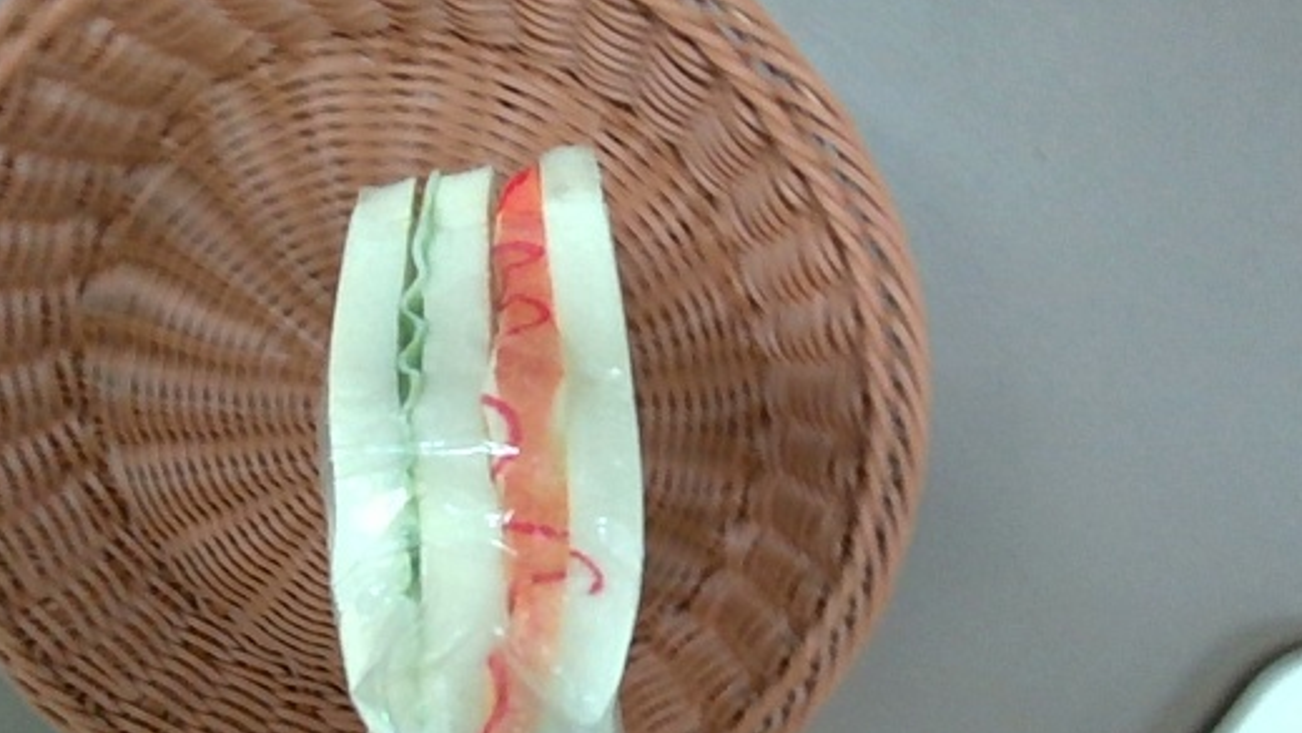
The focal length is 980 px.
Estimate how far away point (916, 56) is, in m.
0.283
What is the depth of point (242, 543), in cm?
32.8
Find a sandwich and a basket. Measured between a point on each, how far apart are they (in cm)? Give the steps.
Sandwich: at (482, 551), depth ≈ 14.4 cm
Basket: at (76, 325), depth ≈ 31.0 cm
Difference in the image plane ≈ 15.2 cm
Depth difference = 31.0 - 14.4 = 16.6 cm
Total distance = √(difference in the image plane² + depth difference²) = √(15.2² + 16.6²) = 22.5 cm
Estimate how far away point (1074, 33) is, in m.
0.278
